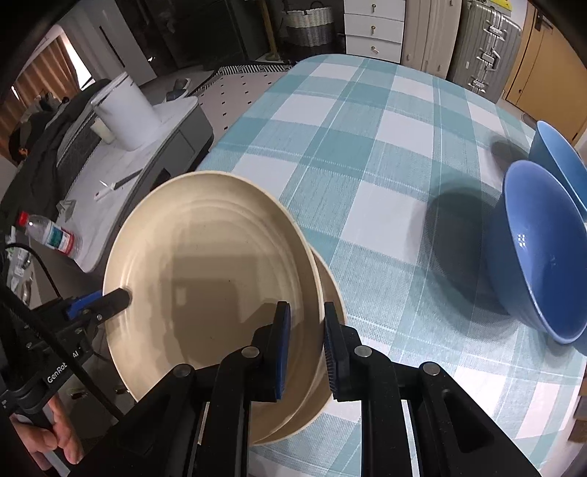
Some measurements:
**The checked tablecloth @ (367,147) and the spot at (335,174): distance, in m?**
0.059 m

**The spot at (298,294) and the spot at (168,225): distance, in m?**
0.113 m

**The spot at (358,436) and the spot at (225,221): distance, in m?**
0.209 m

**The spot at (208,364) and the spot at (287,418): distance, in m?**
0.065 m

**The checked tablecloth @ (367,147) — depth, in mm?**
240 mm

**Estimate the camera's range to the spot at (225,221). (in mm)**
148 mm

